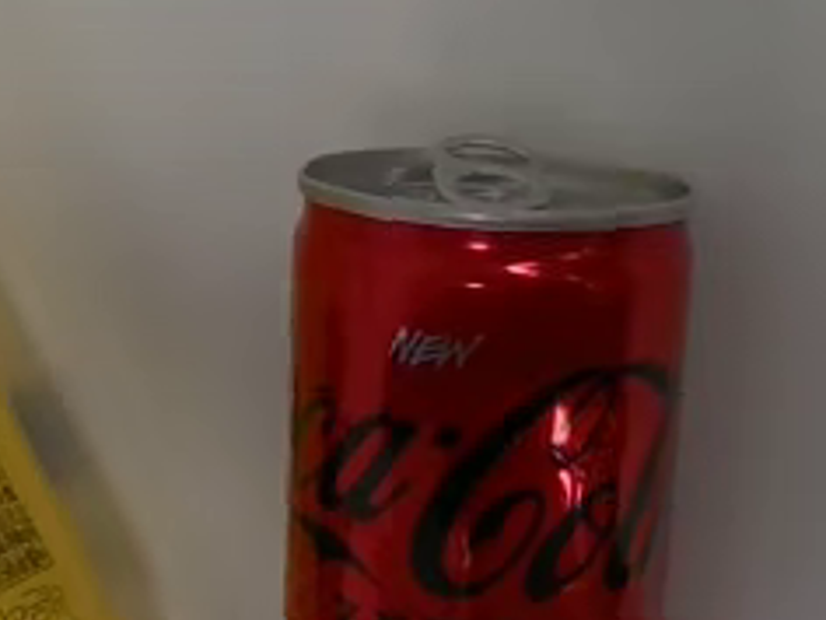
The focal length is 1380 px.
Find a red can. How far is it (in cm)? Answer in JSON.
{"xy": [484, 397], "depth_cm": 15.9}
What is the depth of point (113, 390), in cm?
24.4
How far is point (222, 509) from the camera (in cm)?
23.8
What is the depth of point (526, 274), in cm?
15.7
